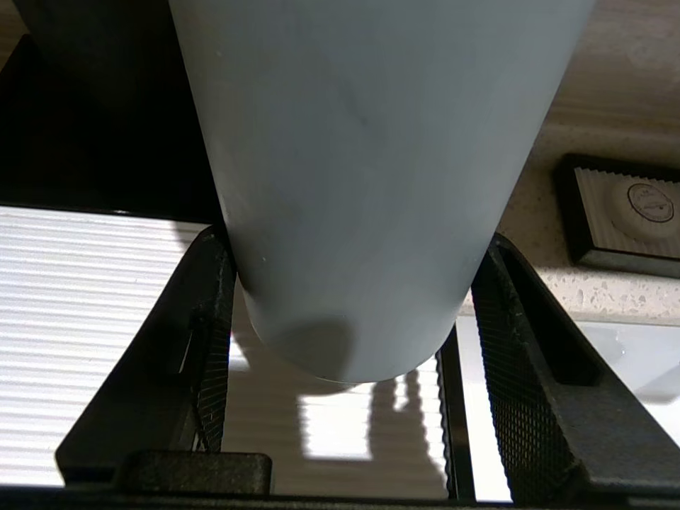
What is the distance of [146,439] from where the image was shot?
2.96 inches

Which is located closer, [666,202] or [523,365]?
[523,365]

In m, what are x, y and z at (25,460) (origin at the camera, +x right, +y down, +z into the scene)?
(-0.101, 0.066, 0.140)

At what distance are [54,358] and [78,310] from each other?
0.064 feet

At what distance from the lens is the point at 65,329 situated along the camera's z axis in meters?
0.164

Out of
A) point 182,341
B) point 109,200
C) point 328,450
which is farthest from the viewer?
point 109,200

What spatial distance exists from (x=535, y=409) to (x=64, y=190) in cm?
19.5

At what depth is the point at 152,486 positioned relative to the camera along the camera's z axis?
0.216 feet

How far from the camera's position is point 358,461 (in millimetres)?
158

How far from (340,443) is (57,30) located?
176 millimetres

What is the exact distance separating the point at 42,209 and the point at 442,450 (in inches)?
7.34

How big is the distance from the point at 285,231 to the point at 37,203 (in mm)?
151

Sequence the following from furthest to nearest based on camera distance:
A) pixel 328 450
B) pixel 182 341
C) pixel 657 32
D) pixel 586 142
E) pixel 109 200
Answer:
pixel 586 142, pixel 657 32, pixel 109 200, pixel 328 450, pixel 182 341

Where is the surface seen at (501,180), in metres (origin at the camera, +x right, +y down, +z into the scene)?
(0.031, -0.014, 0.090)

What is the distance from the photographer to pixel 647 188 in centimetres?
31.0

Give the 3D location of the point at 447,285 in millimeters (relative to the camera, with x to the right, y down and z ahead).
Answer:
(25, 7, 108)

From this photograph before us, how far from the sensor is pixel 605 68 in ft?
0.920

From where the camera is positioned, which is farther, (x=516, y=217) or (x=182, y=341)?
(x=516, y=217)

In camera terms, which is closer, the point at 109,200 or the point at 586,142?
the point at 109,200

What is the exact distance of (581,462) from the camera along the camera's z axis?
0.076 meters

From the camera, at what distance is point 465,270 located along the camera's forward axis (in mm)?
110

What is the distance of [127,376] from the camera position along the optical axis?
8.6cm

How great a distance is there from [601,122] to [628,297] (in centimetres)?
11.6
